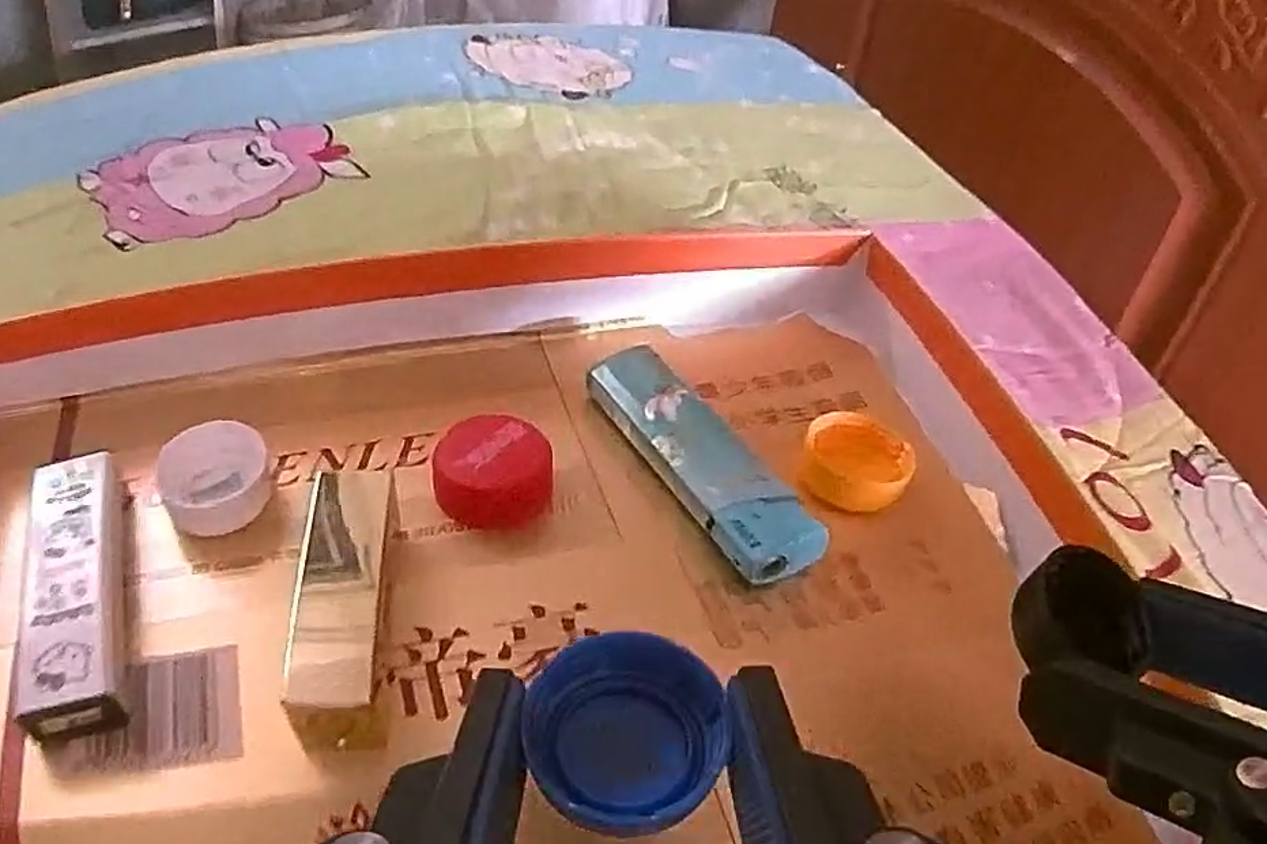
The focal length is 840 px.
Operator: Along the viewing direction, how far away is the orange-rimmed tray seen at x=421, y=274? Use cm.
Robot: Approx. 22.6cm
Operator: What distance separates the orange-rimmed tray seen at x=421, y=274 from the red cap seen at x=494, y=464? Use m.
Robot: Approx. 0.067m
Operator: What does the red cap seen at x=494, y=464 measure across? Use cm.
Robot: Approx. 3.0cm
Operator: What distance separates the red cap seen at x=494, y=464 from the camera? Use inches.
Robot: Approx. 7.8in
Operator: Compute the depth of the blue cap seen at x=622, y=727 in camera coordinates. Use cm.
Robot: Approx. 12.2cm
